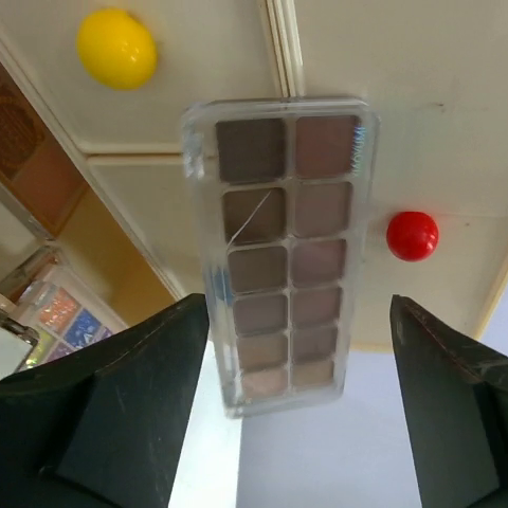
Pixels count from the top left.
If objects are stored in an array ordered by image column, with index 0 at the left, which gets index 0: the yellow knob at (116, 48) or the red knob at (412, 235)? the yellow knob
From the camera's angle, does the red knob at (412, 235) head right if it's pushed away from the yellow knob at (116, 48)? yes
